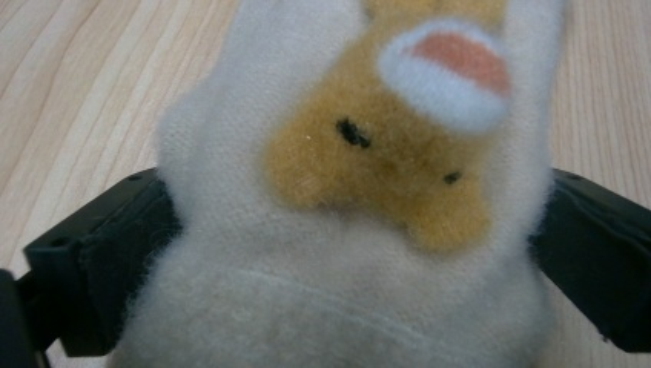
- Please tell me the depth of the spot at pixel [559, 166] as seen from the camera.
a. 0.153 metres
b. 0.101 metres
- b
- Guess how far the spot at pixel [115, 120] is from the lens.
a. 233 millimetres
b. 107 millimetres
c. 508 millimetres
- b
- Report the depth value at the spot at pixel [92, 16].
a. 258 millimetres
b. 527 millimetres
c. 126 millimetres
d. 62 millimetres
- c
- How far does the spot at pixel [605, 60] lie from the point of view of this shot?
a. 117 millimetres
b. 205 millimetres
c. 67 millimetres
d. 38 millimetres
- a
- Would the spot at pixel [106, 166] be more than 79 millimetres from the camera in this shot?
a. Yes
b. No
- a
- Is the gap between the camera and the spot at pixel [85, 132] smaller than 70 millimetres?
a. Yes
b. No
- b
